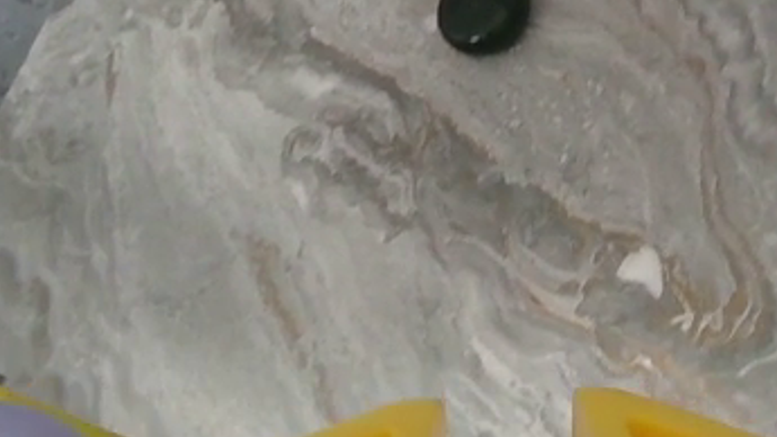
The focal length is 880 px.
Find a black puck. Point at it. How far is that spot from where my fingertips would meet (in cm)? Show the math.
Where the fingertips would meet: at (508, 433), depth ≈ 9.3 cm
Black puck: at (483, 14), depth ≈ 42.8 cm
Ahead = object depth - fingertip depth = 42.8 - 9.3 = 33.5 cm
Right of the fingertips ≈ -0.9 cm
Down from the fingertips ≈ -7.7 cm
Straight-line distance = √(ahead² + right² + down²) = √(33.5² + (-0.9)² + (-7.7)²) = 34.4 cm
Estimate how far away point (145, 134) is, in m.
0.559
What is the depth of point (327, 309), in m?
0.439
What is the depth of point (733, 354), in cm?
33.5
